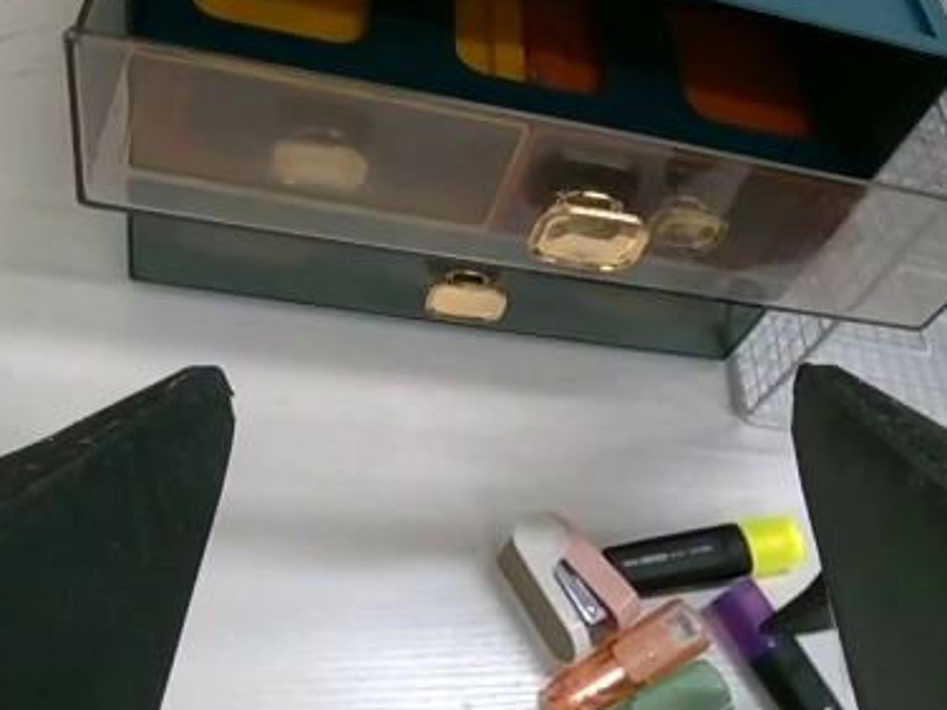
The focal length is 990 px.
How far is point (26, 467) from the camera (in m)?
0.101
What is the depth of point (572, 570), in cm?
43.7
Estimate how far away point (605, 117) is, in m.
0.427
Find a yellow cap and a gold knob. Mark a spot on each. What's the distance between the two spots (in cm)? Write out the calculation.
Yellow cap: at (774, 540), depth ~ 48.9 cm
Gold knob: at (590, 232), depth ~ 32.2 cm
Gap across the image ~ 17.6 cm
Depth gap = 48.9 - 32.2 = 16.7 cm
Straight-line distance = sqrt(gap across the image**2 + depth gap**2) = sqrt(17.6**2 + 16.7**2) = 24.3 cm
